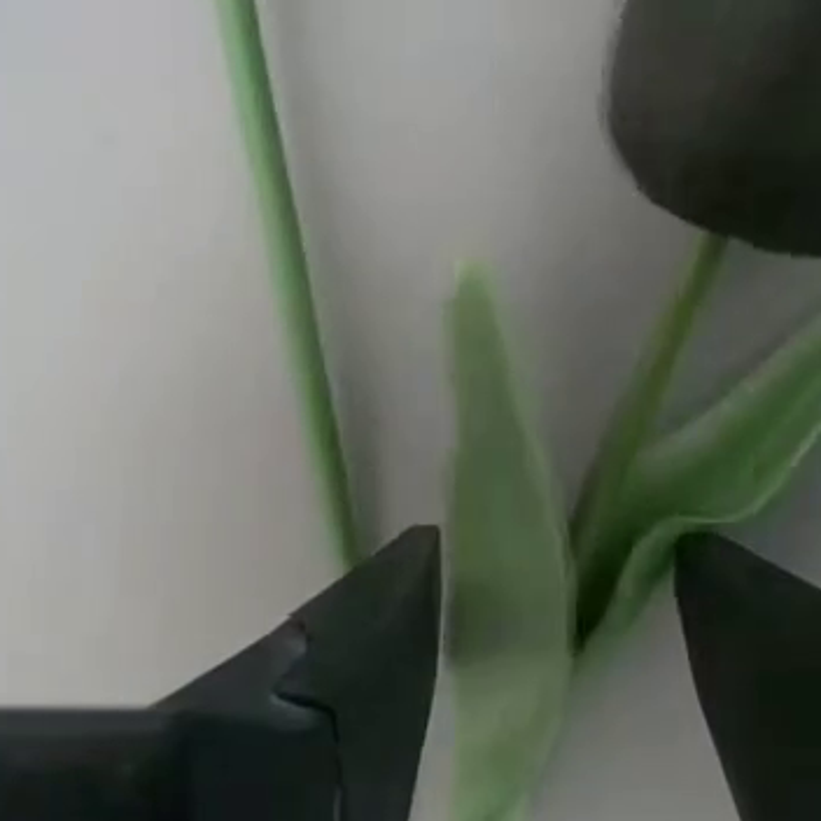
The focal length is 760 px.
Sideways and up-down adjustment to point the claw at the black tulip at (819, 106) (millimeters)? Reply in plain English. 24 millimeters right and 59 millimeters up, roughly.
